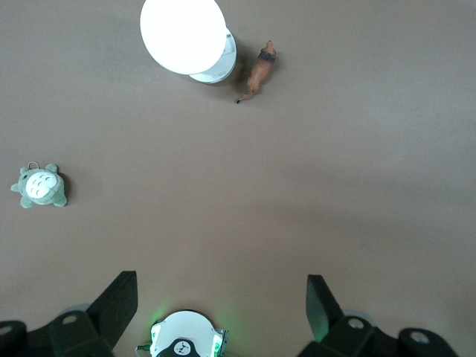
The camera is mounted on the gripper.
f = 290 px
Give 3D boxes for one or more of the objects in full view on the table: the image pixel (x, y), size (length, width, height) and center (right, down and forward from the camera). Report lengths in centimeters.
- brown animal figurine: [266, 59], [12.4, 3.2, 7.2], [3.9, -20.5, 58.2] cm

